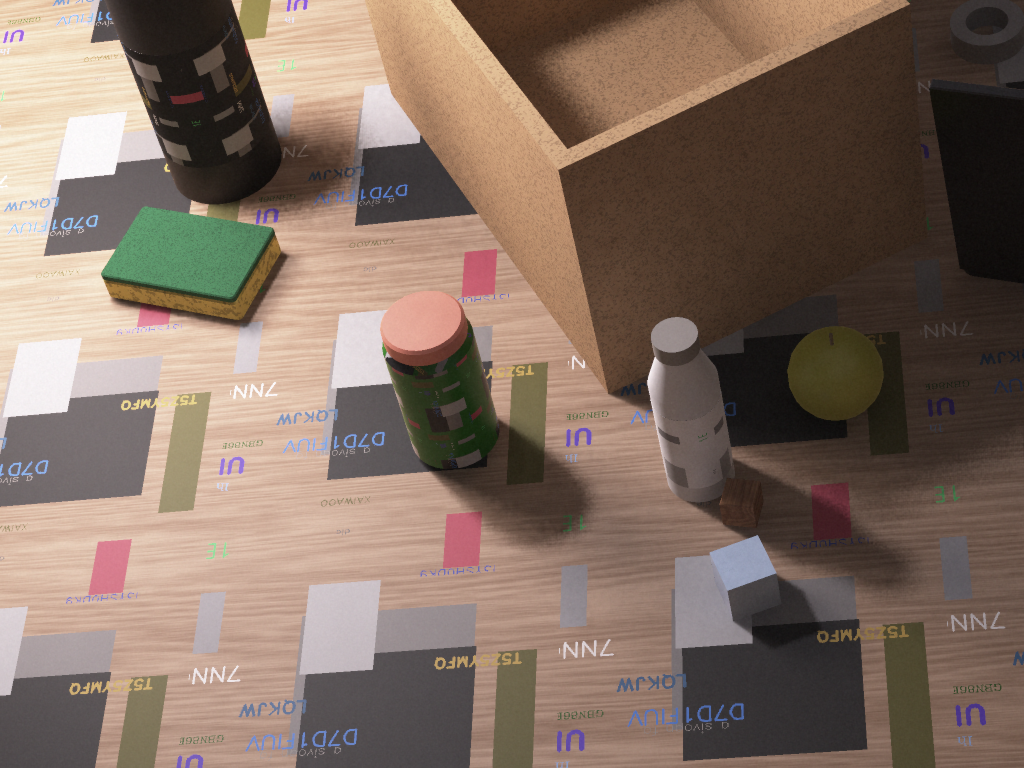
depth to the block at (745, 578) ... 5 ft
viewer distance to the jar at (439, 379) ... 6 ft
farther object (the bottle at (689, 413) | the sponge at (191, 262)) ... the sponge
deeper object, the surface at (634, 16) vs the surface at (646, 214) ... the surface at (634, 16)
